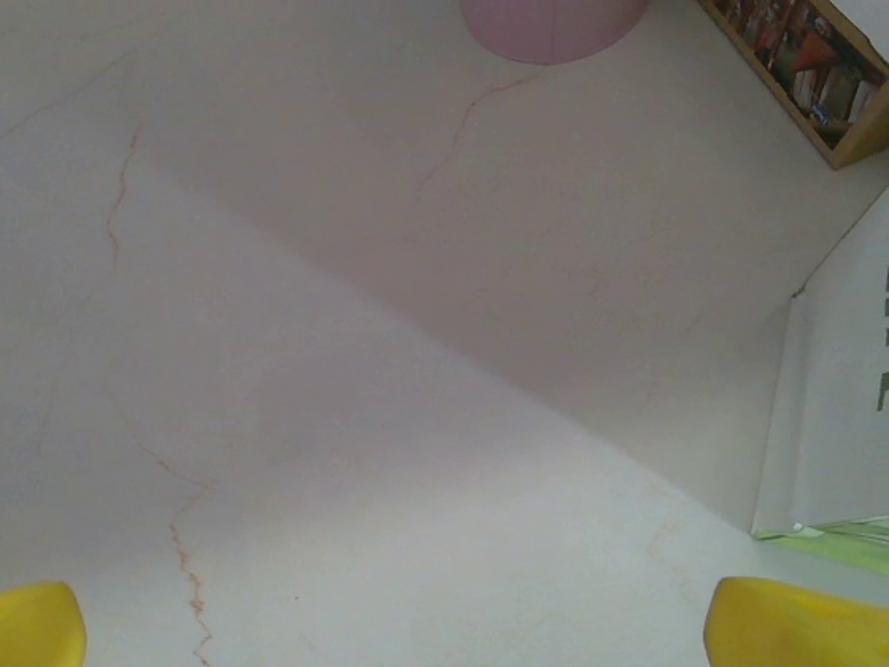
In this image, the wooden box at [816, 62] sits on the gripper's right.
The pink cup lies roughly 32.3 cm from the fingertips.
The fingertips would draw level with the wooden box after a forward move of 23.4 cm.
For the jaws to point directly at the wooden box, the camera frame direction is up.
